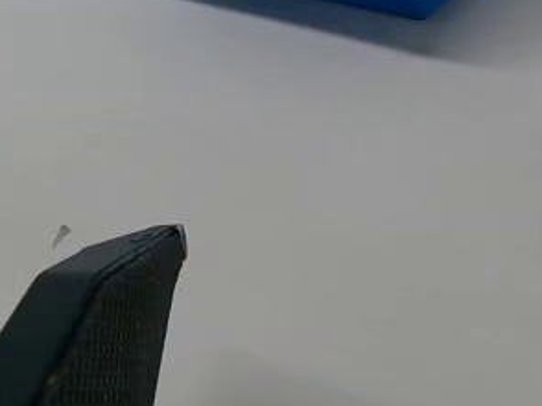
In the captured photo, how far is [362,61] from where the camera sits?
8.44 inches

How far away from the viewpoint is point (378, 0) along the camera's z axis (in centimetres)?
23.0

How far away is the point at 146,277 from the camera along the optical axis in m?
0.091

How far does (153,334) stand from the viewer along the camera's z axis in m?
0.093

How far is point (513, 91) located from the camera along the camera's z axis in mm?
193

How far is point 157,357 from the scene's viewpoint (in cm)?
9.5

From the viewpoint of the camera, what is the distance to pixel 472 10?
0.745 feet
